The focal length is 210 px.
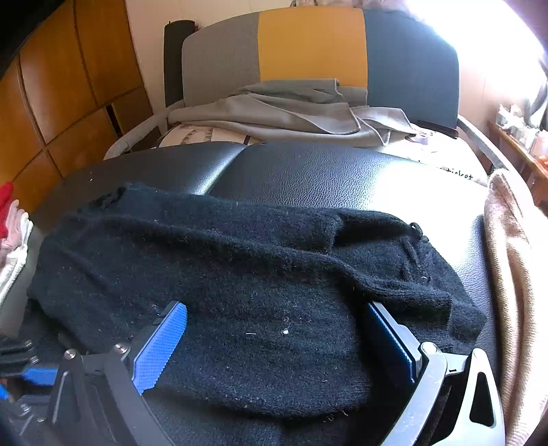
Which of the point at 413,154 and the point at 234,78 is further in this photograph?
the point at 234,78

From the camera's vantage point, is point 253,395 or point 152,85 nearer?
point 253,395

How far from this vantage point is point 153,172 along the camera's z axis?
0.882ft

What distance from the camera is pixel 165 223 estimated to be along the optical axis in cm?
14.7

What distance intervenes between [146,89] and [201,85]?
2.321 ft

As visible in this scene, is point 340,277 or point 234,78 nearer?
point 340,277

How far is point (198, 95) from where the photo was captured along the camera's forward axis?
0.705 m

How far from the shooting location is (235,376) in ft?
0.275

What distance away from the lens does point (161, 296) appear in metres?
0.115

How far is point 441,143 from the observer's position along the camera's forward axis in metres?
0.402

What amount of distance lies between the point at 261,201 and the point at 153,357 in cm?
15.4

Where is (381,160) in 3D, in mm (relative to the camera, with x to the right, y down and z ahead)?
(134, -98, 223)

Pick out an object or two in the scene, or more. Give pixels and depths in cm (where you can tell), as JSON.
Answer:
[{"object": "black knit sweater", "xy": [240, 268], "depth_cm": 12.2}, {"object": "black leather seat", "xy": [325, 172], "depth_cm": 21.3}, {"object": "beige garment", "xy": [507, 257]}, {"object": "wooden wardrobe", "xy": [62, 86]}]

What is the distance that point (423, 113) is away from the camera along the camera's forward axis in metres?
0.484

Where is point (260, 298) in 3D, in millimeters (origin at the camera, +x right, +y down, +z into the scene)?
(-7, 31, 111)

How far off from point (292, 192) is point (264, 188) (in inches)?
1.14

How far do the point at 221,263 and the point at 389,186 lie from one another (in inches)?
7.07

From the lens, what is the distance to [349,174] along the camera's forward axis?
20.7 cm
